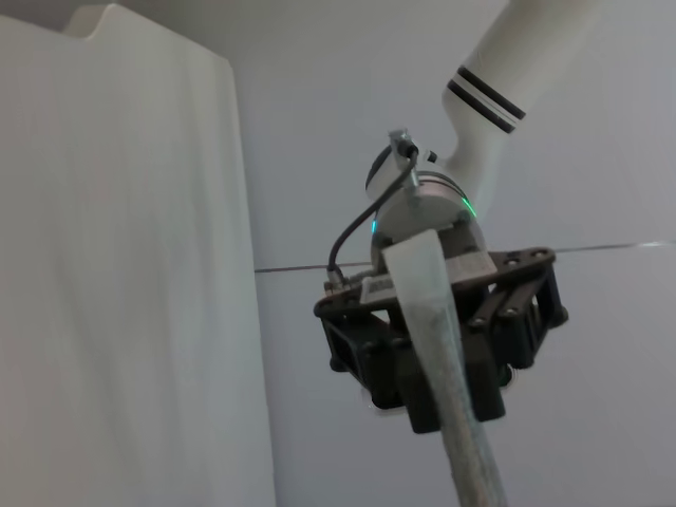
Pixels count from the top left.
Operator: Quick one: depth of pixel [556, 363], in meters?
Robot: 0.827 m.
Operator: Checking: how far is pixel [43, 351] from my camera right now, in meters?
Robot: 0.247 m.
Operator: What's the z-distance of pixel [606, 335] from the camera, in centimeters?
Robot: 81.8 cm.
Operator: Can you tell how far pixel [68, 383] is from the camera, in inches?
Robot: 10.5 in.
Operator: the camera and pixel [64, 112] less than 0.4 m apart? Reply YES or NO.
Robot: YES.
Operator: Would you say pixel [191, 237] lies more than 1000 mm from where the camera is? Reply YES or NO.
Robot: NO.
